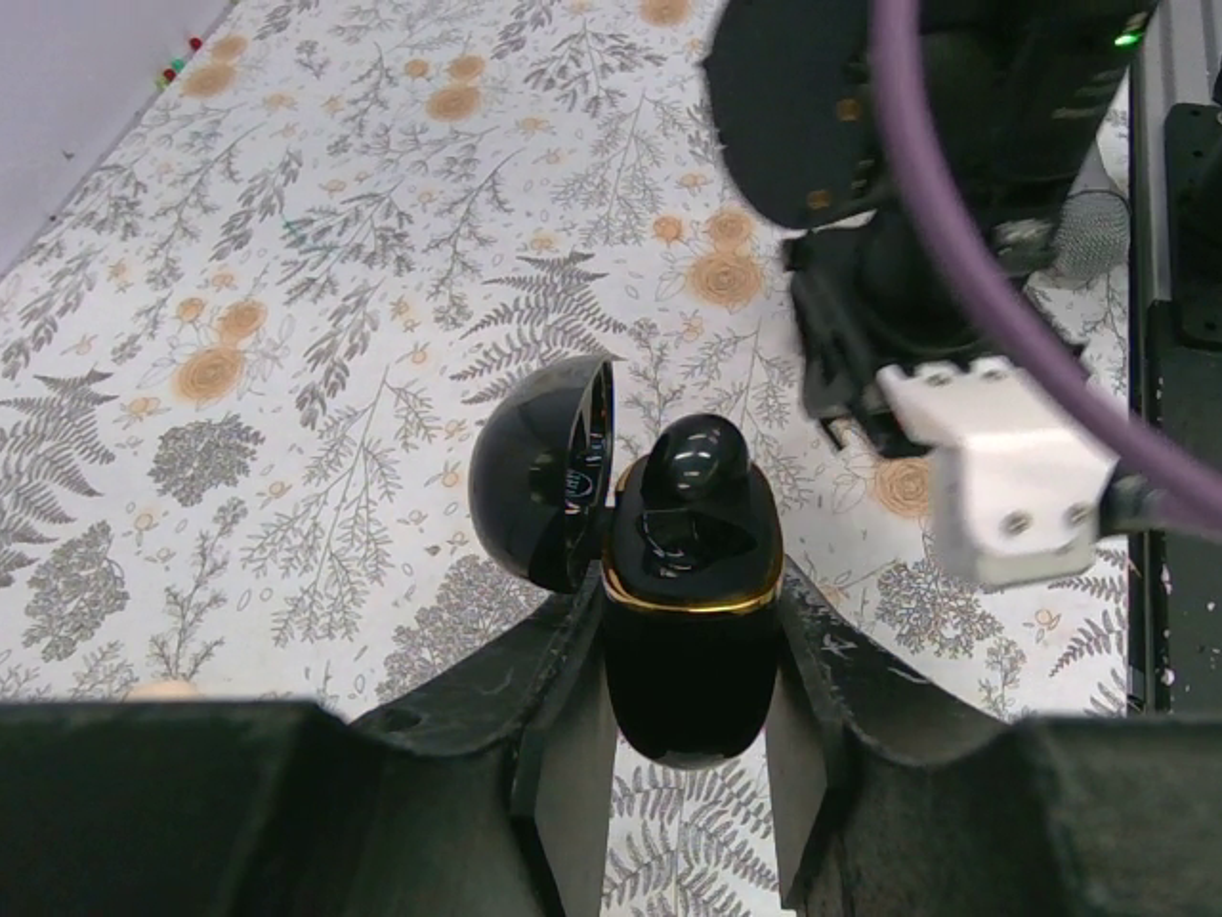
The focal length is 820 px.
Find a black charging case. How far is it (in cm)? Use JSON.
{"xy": [692, 669], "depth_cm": 9.5}
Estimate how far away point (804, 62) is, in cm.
17.8
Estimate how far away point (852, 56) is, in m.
0.169
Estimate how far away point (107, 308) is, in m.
0.517
